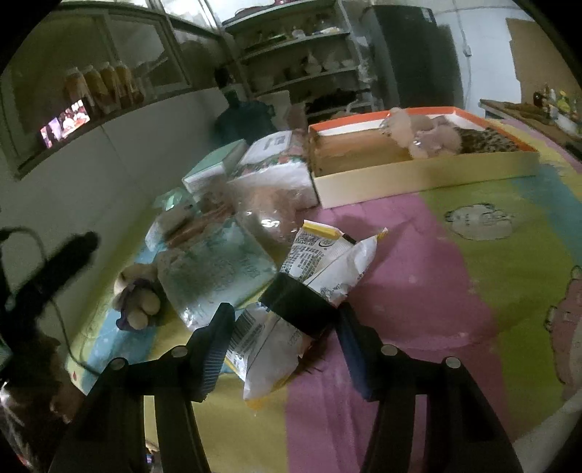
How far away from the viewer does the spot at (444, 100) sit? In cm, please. Its depth is about 127.3 cm.
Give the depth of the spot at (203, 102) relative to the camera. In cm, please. The camera is 83.7 cm from the spot at (203, 102).
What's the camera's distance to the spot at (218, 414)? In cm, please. Roughly 10.6 cm from the viewpoint.
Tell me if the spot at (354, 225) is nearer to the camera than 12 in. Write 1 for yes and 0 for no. 1
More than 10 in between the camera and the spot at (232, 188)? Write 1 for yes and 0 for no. 0
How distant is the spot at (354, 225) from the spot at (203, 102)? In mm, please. Looks like 1034 mm.
